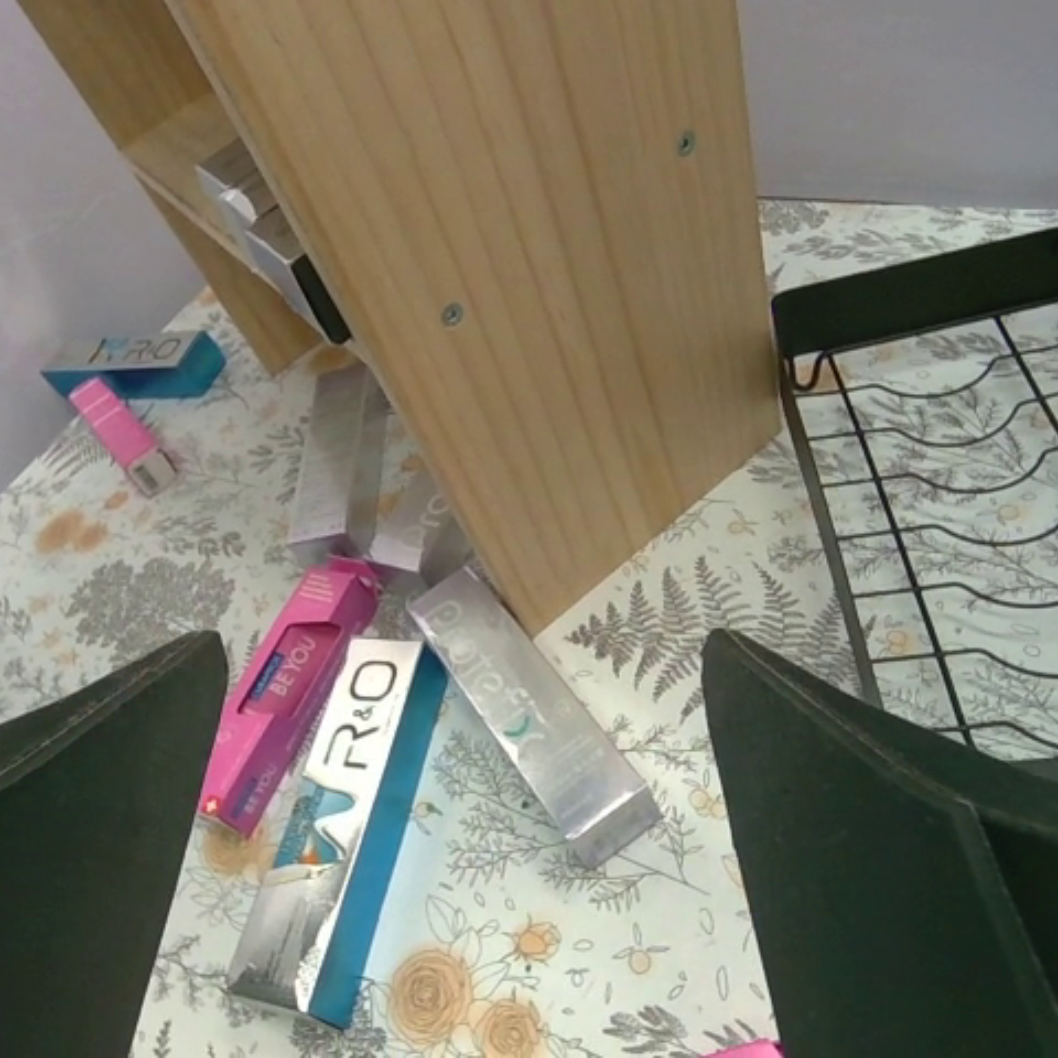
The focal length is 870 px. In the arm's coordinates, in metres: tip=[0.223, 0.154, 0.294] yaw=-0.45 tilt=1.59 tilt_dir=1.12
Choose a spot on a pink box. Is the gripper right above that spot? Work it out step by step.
Pink box: at (278, 695)
Where the gripper would land: (705, 1014)
Offset right in the picture: about -0.209 m
Offset up in the picture: about 0.172 m
Picture right, in the arm's axes = (cos(yaw), sin(yaw)) = (cos(-0.45), sin(-0.45)) = (0.900, -0.435)
Picture up, in the arm's axes = (-sin(yaw), cos(yaw)) = (0.435, 0.900)
Move = offset right * picture right + offset up * picture up = -0.209 * (0.900, -0.435) + 0.172 * (0.435, 0.900) = (-0.113, 0.246) m
Target = tip + move = (0.223, 0.154) + (-0.113, 0.246) = (0.110, 0.400) m
Distance to move = sqrt((-0.113)^2 + 0.246^2) = 0.271 m
Lined up (within 0.02 m)? 0.271 >= 0.02, so no
